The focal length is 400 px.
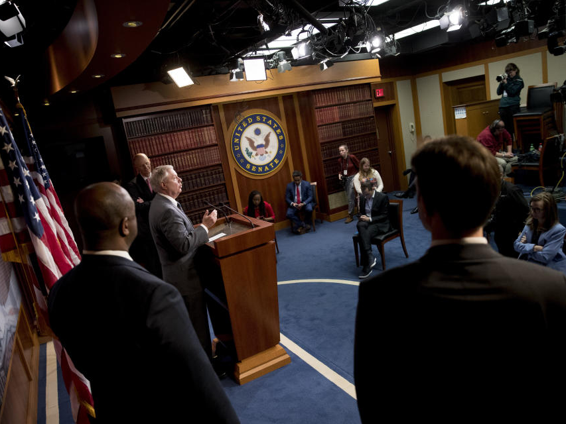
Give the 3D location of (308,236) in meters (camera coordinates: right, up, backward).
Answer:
(0.47, -0.45, -7.28)

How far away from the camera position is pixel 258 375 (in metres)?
3.14

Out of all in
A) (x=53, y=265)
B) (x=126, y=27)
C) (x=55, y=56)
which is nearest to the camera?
(x=53, y=265)

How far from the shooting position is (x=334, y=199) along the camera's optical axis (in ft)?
26.9

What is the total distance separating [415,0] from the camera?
6218 millimetres

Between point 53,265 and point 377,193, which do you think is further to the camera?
point 377,193

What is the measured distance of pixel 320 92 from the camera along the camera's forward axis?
7.87m

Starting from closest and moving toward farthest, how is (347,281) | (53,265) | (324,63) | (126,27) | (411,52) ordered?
1. (53,265)
2. (126,27)
3. (347,281)
4. (324,63)
5. (411,52)

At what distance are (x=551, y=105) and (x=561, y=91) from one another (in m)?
1.53

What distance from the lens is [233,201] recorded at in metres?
7.48

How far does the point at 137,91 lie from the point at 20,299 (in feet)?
11.8

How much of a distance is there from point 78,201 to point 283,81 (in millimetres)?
6425

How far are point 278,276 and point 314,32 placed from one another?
14.8ft

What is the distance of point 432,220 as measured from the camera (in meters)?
0.89

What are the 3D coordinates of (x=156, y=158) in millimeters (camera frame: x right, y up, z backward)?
(-2079, 876, -6546)

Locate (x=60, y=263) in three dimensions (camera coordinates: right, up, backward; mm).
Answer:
(-1378, -319, -2476)

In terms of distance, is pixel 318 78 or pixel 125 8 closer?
pixel 125 8

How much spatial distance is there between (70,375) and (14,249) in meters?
0.94

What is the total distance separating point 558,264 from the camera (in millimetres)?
3125

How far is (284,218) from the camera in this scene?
26.9 feet

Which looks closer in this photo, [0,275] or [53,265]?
[53,265]

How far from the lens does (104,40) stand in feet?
9.48

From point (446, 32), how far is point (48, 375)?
341 inches
